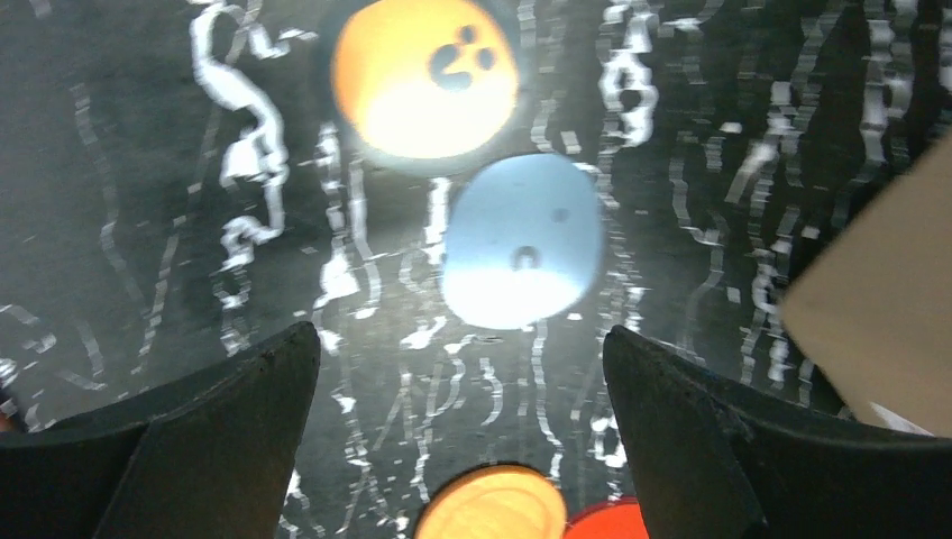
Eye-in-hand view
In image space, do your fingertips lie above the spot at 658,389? Yes.
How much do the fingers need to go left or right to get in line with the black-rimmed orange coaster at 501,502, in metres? Right 0.021 m.
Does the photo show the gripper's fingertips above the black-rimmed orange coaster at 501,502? Yes.
